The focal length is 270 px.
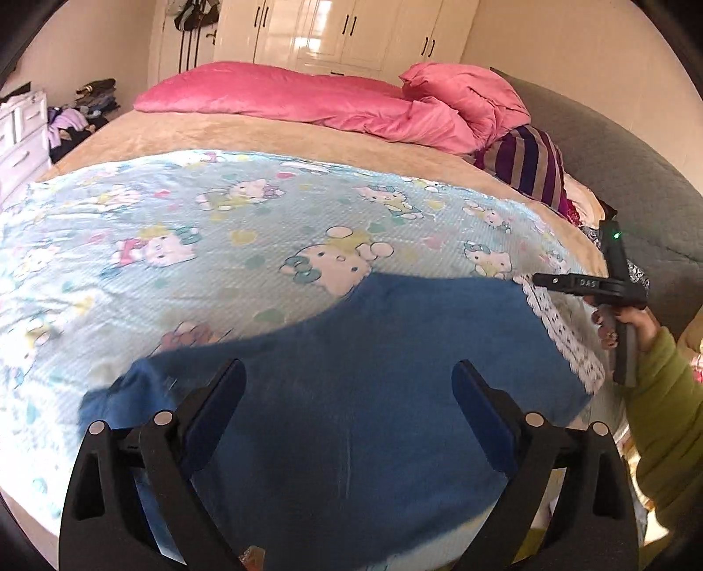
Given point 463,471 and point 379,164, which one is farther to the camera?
point 379,164

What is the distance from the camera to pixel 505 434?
62mm

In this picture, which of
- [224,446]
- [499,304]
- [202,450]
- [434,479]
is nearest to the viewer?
[202,450]

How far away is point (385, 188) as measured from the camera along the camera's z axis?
1.523ft

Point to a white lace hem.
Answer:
(567, 343)

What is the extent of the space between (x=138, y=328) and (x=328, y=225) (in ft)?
0.846

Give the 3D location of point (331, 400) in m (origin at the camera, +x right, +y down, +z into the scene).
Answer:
(-0.013, 0.081, 0.184)

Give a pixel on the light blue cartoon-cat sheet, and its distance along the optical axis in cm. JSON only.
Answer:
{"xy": [220, 229], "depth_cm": 30.0}

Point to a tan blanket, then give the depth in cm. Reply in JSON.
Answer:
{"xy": [220, 132], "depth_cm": 56.2}

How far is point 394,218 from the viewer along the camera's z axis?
0.398 meters

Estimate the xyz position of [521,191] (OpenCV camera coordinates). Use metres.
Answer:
(0.619, -0.352, 0.781)

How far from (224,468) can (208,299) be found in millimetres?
161

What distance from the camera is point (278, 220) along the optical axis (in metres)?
0.334

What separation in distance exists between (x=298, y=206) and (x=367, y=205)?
0.110 meters

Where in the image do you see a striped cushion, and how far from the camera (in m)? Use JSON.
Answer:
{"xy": [527, 163], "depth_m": 0.749}

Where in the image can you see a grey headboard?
[637, 176]

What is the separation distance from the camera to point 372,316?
244 millimetres

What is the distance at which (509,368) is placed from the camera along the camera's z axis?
23.3 cm

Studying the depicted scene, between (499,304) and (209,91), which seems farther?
(209,91)

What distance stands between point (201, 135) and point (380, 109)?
53.6 centimetres

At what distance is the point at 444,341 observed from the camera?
242 millimetres

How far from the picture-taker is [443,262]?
0.347 m
